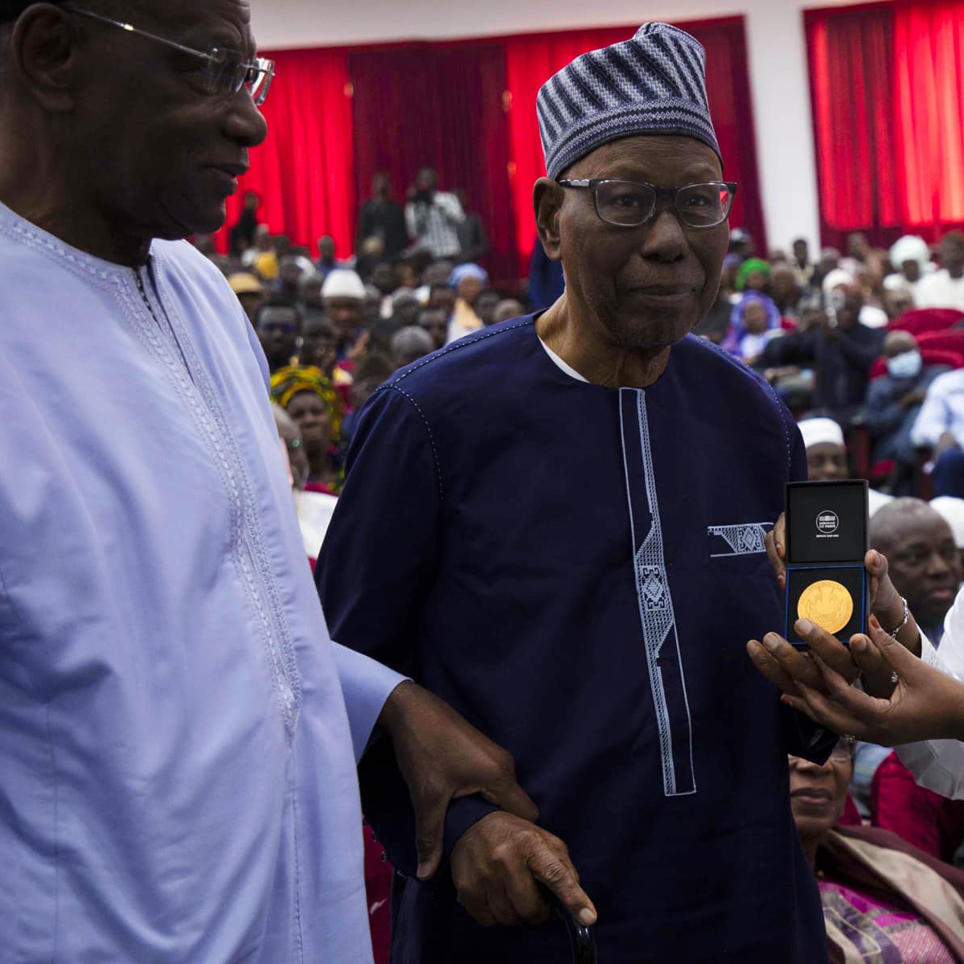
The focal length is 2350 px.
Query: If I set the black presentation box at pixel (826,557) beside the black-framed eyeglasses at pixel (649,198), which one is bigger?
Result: black-framed eyeglasses
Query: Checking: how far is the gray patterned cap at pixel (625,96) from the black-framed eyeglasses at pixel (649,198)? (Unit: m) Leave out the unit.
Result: 0.1
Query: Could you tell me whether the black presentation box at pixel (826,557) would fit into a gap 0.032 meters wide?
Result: No
